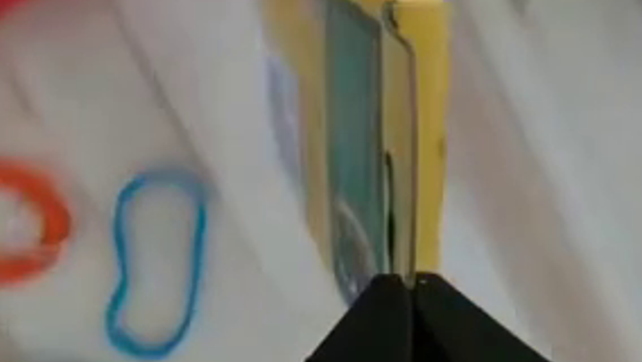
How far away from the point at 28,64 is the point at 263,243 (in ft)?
0.358

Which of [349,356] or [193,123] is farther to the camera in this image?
[193,123]

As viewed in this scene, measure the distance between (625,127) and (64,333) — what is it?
250mm

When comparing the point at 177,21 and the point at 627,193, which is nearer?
the point at 177,21

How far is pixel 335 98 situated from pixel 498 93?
199 mm

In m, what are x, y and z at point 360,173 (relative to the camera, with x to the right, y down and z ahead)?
(0.006, -0.001, 0.119)

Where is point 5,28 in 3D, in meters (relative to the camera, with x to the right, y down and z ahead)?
(-0.111, -0.054, 0.261)

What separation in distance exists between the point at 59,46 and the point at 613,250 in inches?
9.81

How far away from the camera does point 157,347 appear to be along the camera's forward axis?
11.27 inches

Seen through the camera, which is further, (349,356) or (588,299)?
(588,299)

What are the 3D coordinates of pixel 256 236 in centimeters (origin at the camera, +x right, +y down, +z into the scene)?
(-2.5, 2.2, 29.1)

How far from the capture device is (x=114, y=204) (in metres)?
0.277

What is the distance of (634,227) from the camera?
332mm

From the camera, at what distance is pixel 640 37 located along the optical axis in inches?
12.63

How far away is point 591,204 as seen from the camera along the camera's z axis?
0.325 m

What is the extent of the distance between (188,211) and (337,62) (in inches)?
6.87

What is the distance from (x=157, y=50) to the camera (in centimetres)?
27.4

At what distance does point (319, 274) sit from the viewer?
0.984ft

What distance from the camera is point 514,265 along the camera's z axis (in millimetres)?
320

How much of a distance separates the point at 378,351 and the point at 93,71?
219mm

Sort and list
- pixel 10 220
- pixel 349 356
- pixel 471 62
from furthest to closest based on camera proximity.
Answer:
1. pixel 471 62
2. pixel 10 220
3. pixel 349 356

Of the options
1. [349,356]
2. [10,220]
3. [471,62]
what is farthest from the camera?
[471,62]

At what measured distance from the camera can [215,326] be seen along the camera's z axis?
29.2cm
